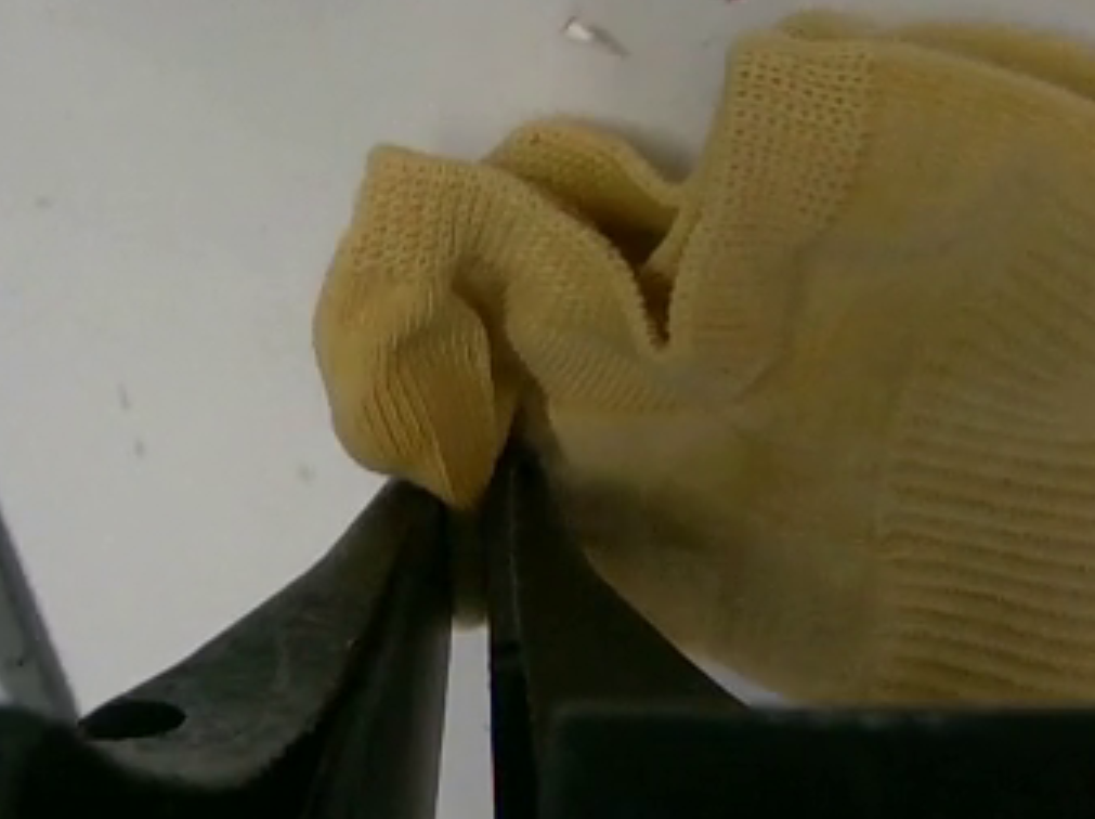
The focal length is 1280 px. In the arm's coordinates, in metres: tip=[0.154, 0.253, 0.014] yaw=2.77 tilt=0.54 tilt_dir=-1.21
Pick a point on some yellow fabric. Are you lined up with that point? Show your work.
Yellow fabric: pixel (1005, 378)
Spot straight below the gripper: (489, 456)
Error right in the image ≈ 0.055 m
Error up in the image ≈ 0.027 m
Image right, in the arm's axes = (cos(yaw), sin(yaw)) = (cos(2.77), sin(2.77)) = (-0.932, 0.363)
Image up, in the arm's axes = (-sin(yaw), cos(yaw)) = (-0.363, -0.932)
Move = error right * image right + error up * image up = 0.055 * (-0.932, 0.363) + 0.027 * (-0.363, -0.932) = (-0.061, -0.005) m
Goal = tip + move = (0.154, 0.253) + (-0.061, -0.005) = (0.093, 0.248) m
Distance to move = sqrt((-0.061)^2 + (-0.005)^2) = 0.061 m
Lined up (within 0.02 m)? 0.061 >= 0.02, so no
